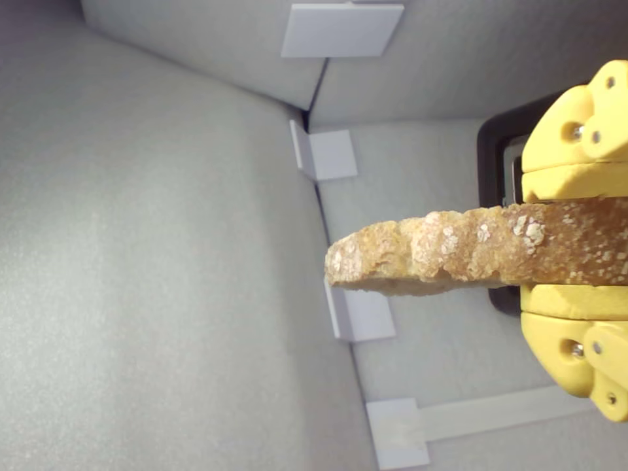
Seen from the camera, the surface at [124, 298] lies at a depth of 47.6cm.
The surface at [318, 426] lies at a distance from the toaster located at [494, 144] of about 43.8cm.
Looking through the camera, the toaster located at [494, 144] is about 69.2cm away.
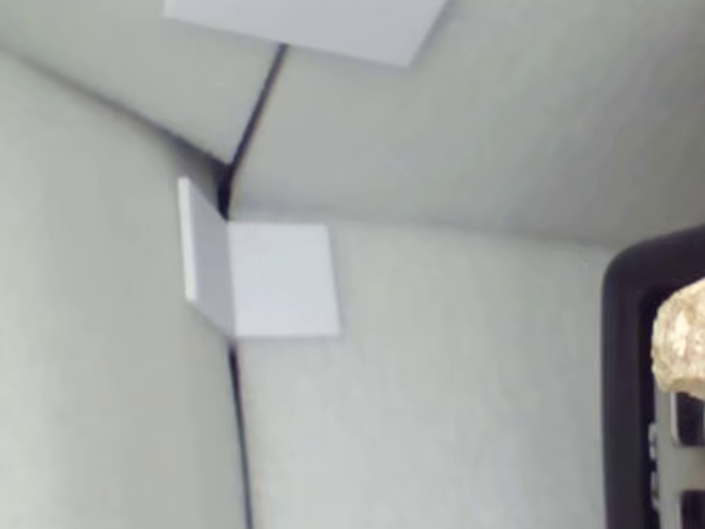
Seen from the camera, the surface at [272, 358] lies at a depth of 65.7cm.
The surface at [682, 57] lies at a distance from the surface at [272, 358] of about 31.1cm.
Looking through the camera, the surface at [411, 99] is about 64.3cm away.
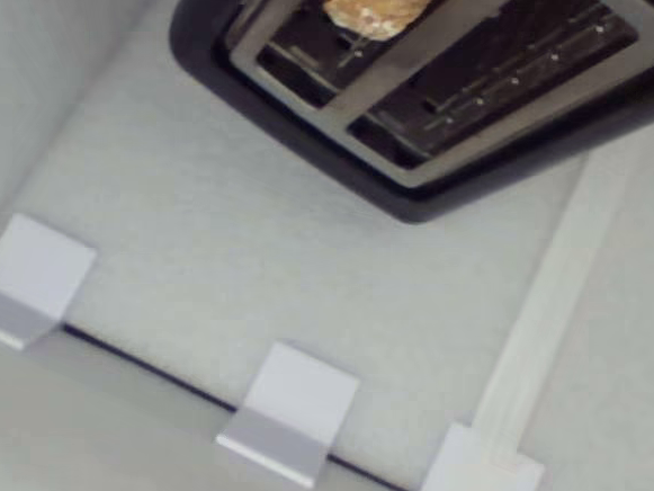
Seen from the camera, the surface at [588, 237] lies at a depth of 84.7cm.
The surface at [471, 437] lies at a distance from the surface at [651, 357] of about 19.1cm.
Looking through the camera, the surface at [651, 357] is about 81.6cm away.
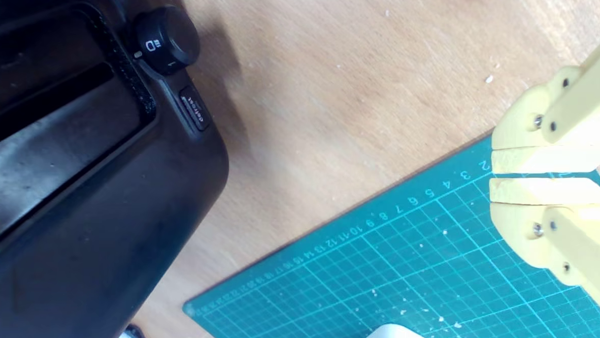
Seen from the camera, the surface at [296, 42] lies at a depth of 30.5cm.
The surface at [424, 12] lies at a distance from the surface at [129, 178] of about 22.9cm.
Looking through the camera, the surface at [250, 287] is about 45.9cm away.
